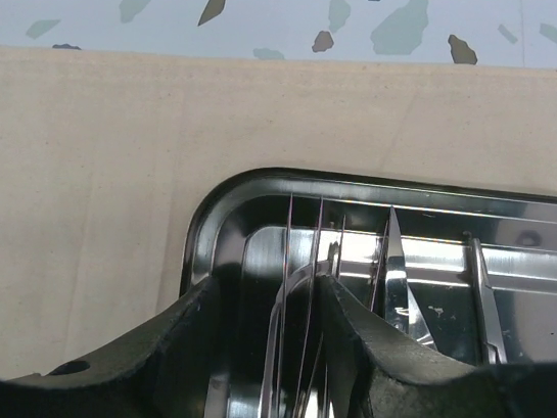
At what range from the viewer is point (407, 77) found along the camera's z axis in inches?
6.90

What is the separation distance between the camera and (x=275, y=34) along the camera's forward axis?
6.99 inches

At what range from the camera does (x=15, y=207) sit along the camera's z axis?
6.56 inches

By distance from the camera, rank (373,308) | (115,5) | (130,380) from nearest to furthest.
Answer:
1. (130,380)
2. (373,308)
3. (115,5)

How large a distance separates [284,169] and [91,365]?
0.109m

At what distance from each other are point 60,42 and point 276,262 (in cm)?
13.4

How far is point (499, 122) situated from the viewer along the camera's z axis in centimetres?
17.1

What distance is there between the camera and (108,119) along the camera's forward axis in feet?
0.565

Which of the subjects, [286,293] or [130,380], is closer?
[130,380]

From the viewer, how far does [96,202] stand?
0.167 meters

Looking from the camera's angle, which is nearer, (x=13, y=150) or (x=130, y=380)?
(x=130, y=380)

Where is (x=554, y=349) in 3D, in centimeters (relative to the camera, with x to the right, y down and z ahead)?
(11.6, 5.9, 16.0)

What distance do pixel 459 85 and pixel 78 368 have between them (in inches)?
6.93

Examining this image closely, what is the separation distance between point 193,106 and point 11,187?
8.2cm

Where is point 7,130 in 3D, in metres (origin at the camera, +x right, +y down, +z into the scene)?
(-0.114, -0.033, 0.171)

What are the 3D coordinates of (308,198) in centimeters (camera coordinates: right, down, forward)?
(1.2, -0.4, 15.9)

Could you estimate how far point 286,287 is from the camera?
15.9 cm

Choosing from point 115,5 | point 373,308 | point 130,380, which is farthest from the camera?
point 115,5

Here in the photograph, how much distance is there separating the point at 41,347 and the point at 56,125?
0.302 ft

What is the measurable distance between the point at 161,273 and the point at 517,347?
151mm

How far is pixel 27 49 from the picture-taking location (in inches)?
6.94

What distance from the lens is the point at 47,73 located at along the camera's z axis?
0.574 feet
